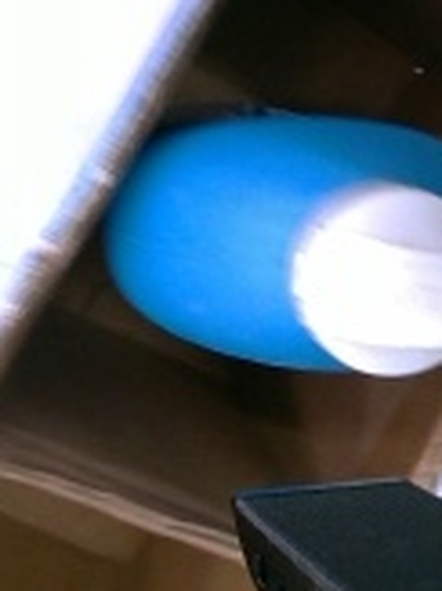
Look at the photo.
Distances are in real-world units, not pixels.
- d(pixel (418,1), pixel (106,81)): 121 mm
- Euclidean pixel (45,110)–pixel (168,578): 182 mm
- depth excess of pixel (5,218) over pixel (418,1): 52 mm
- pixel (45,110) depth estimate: 304 mm
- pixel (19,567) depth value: 307 mm
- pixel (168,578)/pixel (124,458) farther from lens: pixel (168,578)
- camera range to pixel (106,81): 305 mm
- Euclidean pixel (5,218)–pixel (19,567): 134 mm
